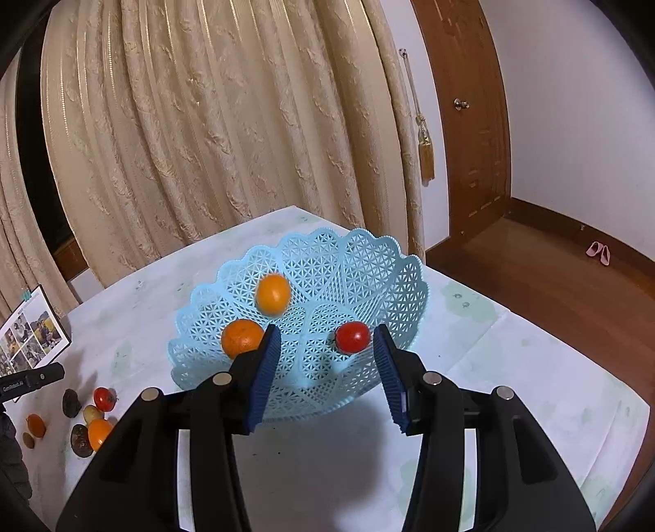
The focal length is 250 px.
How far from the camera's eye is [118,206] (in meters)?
0.494

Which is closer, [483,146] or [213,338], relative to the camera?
[213,338]

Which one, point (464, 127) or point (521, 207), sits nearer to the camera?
point (464, 127)

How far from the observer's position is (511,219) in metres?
1.722

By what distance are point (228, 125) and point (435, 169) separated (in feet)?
3.302

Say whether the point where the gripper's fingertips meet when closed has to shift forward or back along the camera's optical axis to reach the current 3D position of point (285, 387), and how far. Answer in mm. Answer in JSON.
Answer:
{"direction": "forward", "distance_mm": 47}

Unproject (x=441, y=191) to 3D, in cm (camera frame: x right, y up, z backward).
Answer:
(63.3, 41.7, -122.2)

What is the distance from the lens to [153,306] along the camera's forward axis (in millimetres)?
335

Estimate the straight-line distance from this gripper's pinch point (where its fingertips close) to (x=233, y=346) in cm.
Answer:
10.2

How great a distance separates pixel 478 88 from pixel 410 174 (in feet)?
3.647

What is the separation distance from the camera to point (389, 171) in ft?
2.689

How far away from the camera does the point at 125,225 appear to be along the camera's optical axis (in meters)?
0.529

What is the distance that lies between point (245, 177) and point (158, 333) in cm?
56.3

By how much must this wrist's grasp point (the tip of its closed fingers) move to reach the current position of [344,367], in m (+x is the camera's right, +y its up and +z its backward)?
(0.015, -0.040, -0.054)

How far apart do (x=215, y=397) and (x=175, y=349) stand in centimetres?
12.9

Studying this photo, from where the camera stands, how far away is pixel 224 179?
0.612 meters

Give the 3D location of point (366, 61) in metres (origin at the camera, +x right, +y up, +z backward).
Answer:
(0.138, 0.685, -0.619)

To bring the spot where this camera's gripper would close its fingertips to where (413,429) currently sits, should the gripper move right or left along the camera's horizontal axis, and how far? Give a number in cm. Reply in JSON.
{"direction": "right", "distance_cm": 2.7}

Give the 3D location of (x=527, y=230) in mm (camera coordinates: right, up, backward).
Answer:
(1645, 310, -1536)

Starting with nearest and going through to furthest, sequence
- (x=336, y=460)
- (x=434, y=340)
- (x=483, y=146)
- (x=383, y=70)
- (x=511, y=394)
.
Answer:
(x=511, y=394) < (x=336, y=460) < (x=434, y=340) < (x=383, y=70) < (x=483, y=146)

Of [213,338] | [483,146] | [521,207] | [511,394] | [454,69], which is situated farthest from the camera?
[521,207]

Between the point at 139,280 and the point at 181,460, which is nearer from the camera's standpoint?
the point at 181,460

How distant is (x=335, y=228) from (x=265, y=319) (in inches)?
8.56

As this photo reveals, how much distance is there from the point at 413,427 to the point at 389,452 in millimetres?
85

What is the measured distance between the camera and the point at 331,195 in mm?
836

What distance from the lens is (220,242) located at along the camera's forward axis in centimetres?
47.4

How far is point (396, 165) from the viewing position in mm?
821
